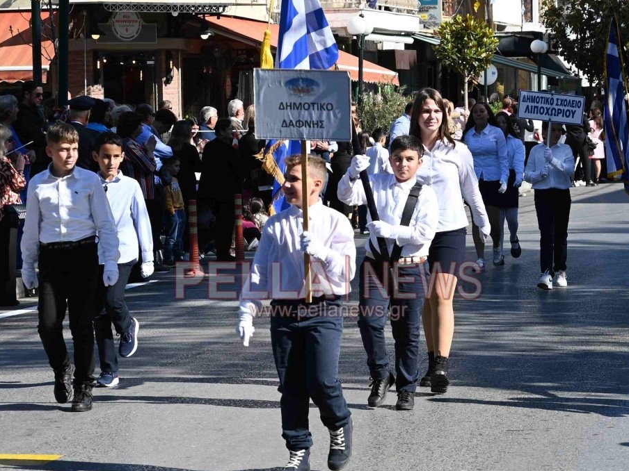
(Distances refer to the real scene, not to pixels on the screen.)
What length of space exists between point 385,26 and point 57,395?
34563 millimetres

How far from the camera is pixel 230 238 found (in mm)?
22257

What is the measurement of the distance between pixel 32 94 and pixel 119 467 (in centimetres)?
1174

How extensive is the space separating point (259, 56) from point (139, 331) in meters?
21.1

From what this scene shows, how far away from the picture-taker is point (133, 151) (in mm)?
19717

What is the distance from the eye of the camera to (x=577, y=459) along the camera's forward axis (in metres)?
9.48

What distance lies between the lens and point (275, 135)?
11.5 metres

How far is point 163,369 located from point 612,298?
18.6ft

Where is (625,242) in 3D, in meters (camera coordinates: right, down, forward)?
(3.94, 0.09, 24.08)

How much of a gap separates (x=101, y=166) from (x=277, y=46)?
9.66 ft

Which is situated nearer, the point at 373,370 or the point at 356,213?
the point at 373,370

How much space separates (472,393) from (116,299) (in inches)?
90.5

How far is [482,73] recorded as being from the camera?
4779 cm

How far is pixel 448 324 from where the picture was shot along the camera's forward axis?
1198 centimetres

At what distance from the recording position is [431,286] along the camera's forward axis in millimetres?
11990

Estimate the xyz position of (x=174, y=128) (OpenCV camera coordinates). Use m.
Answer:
(-1.68, -1.28, 22.78)

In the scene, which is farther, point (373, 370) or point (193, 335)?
point (193, 335)

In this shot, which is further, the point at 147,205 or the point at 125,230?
the point at 147,205

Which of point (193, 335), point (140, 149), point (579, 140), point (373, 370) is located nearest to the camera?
point (373, 370)

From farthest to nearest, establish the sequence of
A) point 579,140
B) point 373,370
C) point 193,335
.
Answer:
1. point 579,140
2. point 193,335
3. point 373,370

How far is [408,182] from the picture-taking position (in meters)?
11.4

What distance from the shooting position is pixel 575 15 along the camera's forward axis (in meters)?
59.1

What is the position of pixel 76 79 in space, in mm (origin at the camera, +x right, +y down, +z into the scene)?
(-4266, -2802, 34255)
